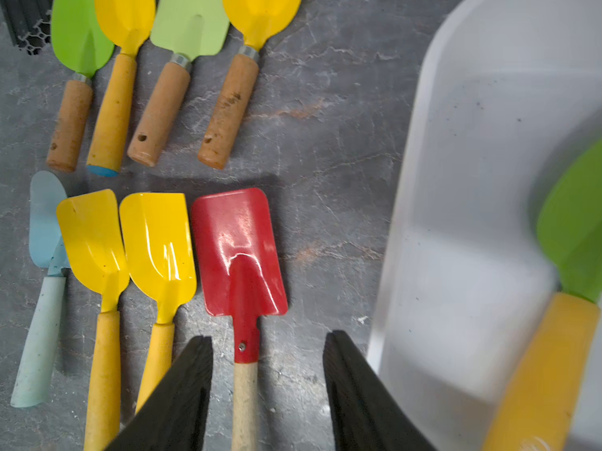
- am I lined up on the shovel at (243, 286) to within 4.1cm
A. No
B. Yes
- A
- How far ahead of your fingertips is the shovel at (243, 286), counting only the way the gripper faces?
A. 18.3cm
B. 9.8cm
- B
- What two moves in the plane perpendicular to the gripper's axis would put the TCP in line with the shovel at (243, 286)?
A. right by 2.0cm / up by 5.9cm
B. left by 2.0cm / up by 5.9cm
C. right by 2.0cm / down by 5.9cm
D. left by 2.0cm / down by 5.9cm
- D
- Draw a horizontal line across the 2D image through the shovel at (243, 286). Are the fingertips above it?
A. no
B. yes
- A
